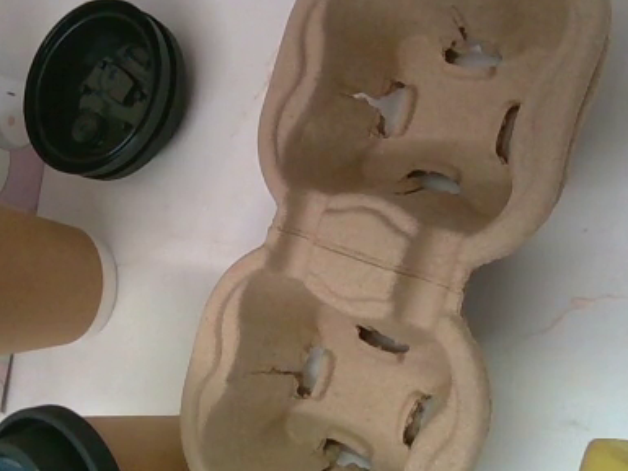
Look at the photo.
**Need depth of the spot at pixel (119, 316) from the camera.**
33.5 cm

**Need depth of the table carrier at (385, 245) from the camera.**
20.2 cm

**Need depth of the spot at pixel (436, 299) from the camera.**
19.7 cm

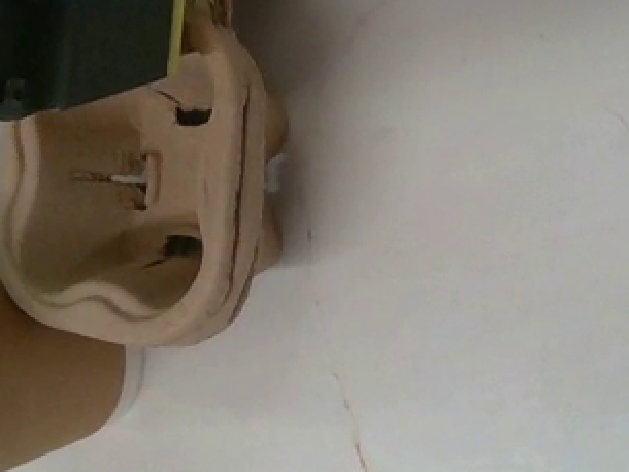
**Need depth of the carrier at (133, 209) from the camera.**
30.6 cm

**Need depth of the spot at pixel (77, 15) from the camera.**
18.6 cm

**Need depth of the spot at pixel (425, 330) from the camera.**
25.6 cm

